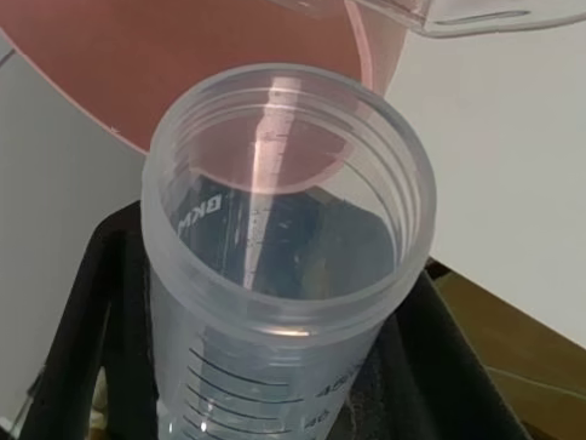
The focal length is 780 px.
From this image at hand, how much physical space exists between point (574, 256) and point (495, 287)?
57 millimetres

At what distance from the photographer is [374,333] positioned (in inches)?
3.78

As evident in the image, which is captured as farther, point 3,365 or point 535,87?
point 3,365

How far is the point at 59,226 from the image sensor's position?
0.60 m

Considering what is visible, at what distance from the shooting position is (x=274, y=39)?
26.2 centimetres

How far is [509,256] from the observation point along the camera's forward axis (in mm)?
354

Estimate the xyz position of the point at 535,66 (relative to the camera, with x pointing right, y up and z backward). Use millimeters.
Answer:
(75, 48, -262)

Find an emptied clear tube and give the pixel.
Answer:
(275, 307)

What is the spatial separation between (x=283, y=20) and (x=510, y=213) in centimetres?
12.9

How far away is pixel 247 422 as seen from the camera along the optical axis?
10.6 cm

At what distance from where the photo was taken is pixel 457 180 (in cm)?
33.1

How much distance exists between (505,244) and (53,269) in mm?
413

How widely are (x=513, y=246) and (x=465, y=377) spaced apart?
0.26m

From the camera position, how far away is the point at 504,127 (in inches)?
11.48

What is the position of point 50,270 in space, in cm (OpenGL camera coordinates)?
(-20.4, -4.3, -63.4)

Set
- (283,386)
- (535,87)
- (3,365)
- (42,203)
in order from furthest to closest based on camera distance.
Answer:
1. (3,365)
2. (42,203)
3. (535,87)
4. (283,386)

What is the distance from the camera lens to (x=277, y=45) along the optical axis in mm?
261
